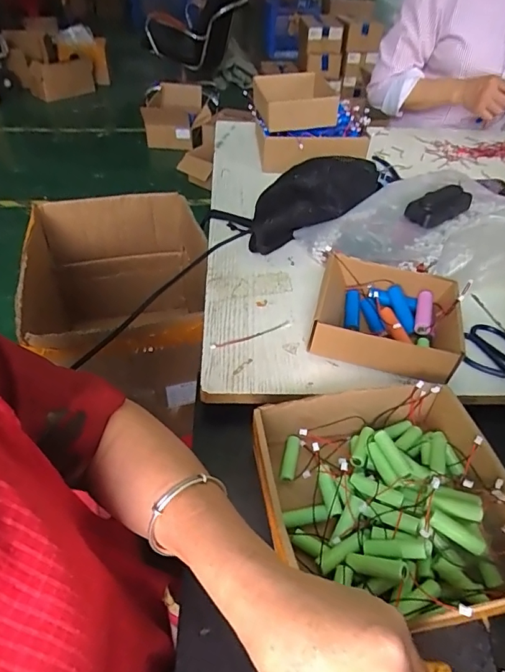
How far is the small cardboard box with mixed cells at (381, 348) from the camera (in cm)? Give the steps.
Opposite edges: (316, 304), (464, 338)
Real span ≈ 18.2 cm
Apparent span = √((464 − 316)² + (338 − 304)²) = 152 px
Focal length ≈ 460 px
Depth = focal length × real span / apparent span = 460 × 18.2 / 152 = 55.1 cm
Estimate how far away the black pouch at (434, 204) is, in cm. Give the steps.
Opposite edges: (408, 220), (469, 192)
Real span ≈ 9.8 cm
Apparent span = √((469 − 408)² + (220 − 192)²) = 67 px
Depth = focal length × real span / apparent span = 460 × 9.8 / 67 = 67.3 cm
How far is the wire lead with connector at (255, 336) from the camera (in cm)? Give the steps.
Opposite edges: (210, 348), (290, 324)
Real span ≈ 10.2 cm
Apparent span = √((290 − 210)² + (348 − 324)²) = 84 px
Depth = focal length × real span / apparent span = 460 × 10.2 / 84 = 55.9 cm
